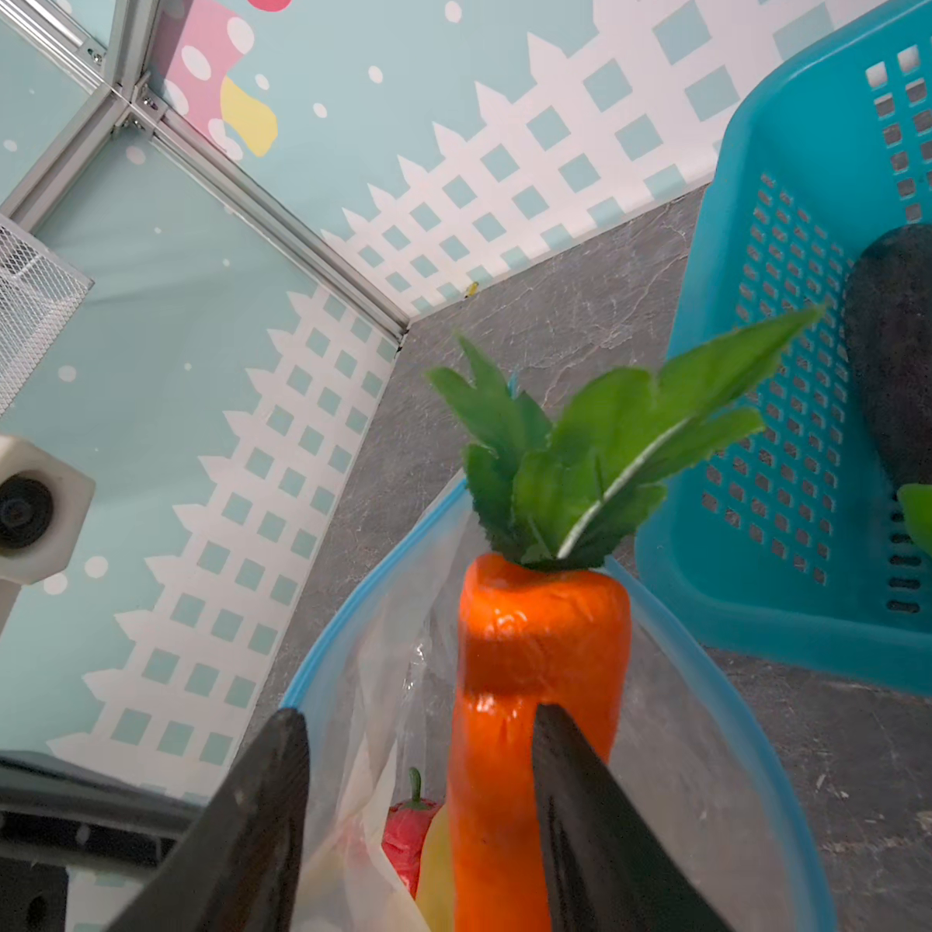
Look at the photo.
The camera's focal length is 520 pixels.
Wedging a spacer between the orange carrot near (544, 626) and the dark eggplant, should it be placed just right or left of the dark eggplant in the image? Left
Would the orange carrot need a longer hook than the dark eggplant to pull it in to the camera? No
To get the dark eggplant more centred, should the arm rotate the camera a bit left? No
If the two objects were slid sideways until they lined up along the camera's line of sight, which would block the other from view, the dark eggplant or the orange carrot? The orange carrot
